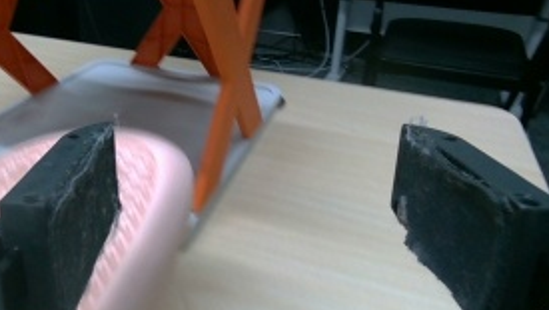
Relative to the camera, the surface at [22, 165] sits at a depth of 168 millimetres.
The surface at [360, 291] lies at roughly 262 millimetres from the camera.
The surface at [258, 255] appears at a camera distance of 277 millimetres.
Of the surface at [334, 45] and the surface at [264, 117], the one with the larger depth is the surface at [334, 45].
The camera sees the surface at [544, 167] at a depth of 1580 millimetres.
